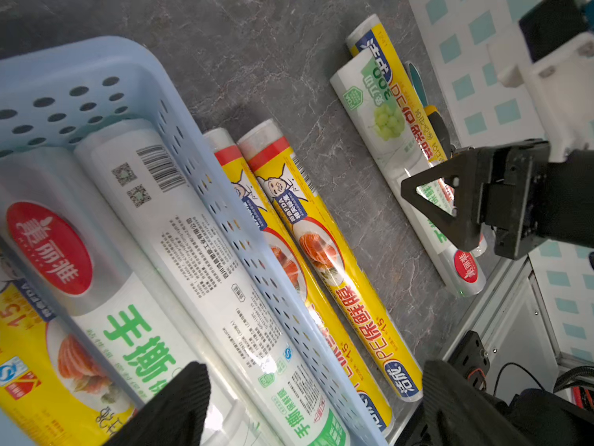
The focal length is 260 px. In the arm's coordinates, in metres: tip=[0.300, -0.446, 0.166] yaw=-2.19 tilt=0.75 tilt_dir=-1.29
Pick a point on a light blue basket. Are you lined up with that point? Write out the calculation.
Light blue basket: at (18, 103)
Where the gripper would land if it went straight down: (236, 320)
Gap right in the image ≈ -0.104 m
Gap up in the image ≈ 0.103 m
Image right, in the arm's axes = (cos(yaw), sin(yaw)) = (cos(-2.19), sin(-2.19)) = (-0.580, -0.814)
Image up, in the arm's axes = (-sin(yaw), cos(yaw)) = (0.814, -0.580)
Move = gap right × image right + gap up × image up = -0.104 × (-0.580, -0.814) + 0.103 × (0.814, -0.580) = (0.144, 0.025) m
New position = tip + move = (0.300, -0.446) + (0.144, 0.025) = (0.444, -0.421) m
Distance to move = √(0.144² + 0.025²) = 0.146 m
Lined up (within 0.02 m)? 0.146 ≥ 0.02, so no
